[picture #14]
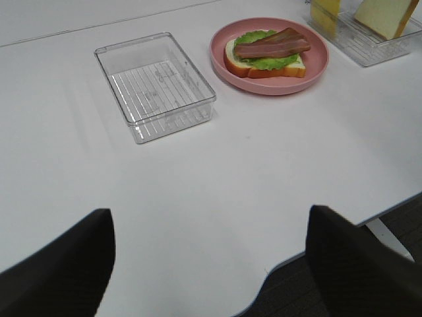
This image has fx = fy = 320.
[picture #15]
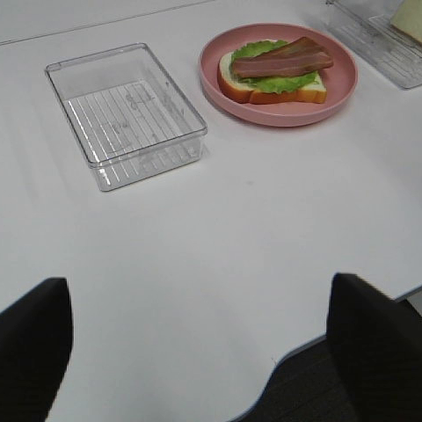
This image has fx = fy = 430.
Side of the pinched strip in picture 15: right.
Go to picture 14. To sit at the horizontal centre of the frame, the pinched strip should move left.
